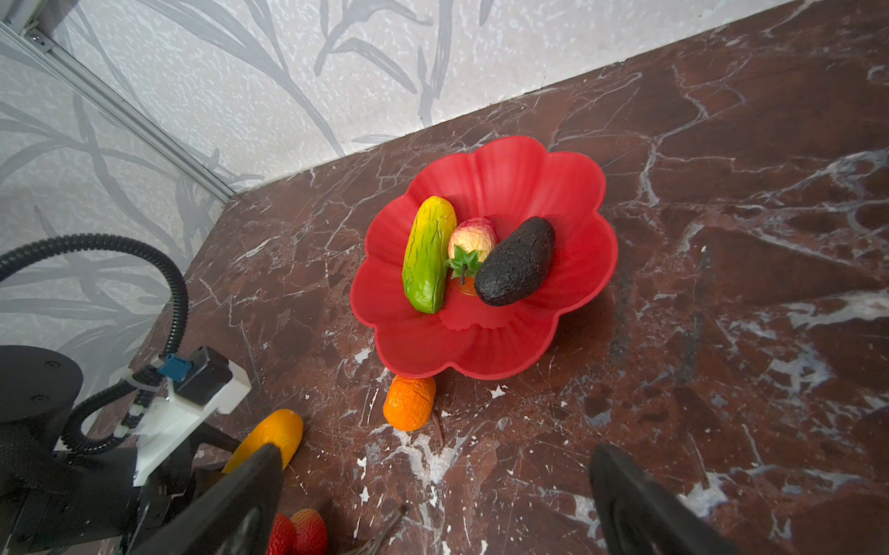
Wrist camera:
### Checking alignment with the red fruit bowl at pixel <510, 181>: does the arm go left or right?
right

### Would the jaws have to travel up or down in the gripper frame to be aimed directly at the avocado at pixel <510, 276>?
down

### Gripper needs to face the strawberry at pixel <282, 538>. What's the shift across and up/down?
left 0.107 m; down 0.171 m

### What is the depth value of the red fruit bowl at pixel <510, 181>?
about 0.344 m

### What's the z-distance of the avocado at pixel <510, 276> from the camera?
about 0.254 m

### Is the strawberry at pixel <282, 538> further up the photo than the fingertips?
no

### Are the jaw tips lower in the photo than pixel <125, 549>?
no

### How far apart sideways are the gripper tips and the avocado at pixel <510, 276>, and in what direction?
right 0.066 m

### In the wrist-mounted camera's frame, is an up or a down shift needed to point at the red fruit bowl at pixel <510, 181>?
up

